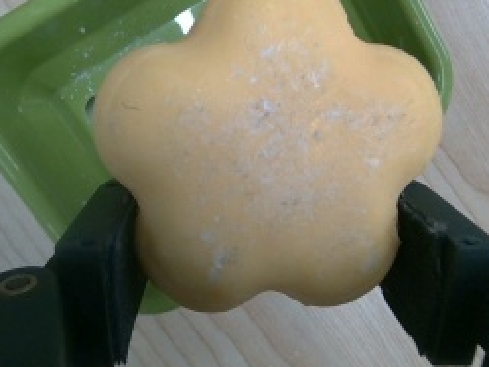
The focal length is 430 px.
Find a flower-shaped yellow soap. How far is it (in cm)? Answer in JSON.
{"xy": [267, 119], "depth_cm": 6.7}
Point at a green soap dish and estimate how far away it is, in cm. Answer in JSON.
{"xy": [38, 60], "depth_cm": 11.6}
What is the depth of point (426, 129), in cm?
7.2
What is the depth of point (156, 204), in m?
0.071
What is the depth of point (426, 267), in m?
0.075
